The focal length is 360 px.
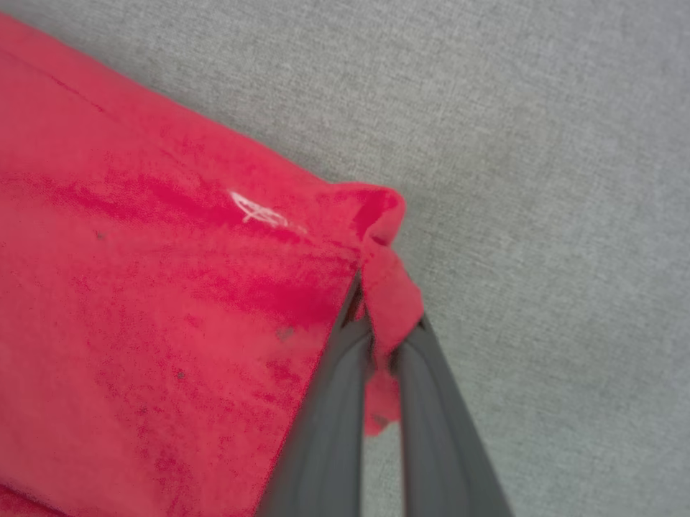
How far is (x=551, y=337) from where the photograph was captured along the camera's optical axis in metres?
0.137

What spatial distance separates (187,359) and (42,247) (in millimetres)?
71

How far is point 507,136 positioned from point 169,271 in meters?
0.142

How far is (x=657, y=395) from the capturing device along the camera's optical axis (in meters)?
0.138

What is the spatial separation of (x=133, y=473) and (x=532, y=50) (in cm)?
23.6

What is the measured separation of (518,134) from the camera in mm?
133

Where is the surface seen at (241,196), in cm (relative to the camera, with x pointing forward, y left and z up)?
(13.7, 3.9, 2.4)

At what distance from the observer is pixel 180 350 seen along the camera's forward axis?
14.3cm

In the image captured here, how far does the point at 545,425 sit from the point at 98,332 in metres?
0.185

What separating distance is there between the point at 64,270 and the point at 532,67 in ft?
0.658

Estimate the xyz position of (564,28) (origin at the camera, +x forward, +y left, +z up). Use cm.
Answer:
(13.3, -8.9, 9.4)

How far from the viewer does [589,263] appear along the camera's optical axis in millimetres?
135

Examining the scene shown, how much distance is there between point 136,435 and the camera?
146 millimetres

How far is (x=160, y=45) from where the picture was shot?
0.451ft

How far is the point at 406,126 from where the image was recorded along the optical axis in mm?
134

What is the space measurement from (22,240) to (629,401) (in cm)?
25.6

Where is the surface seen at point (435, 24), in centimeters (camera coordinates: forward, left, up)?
(13.4, -3.5, 9.3)

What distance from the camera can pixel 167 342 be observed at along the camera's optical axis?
143 millimetres
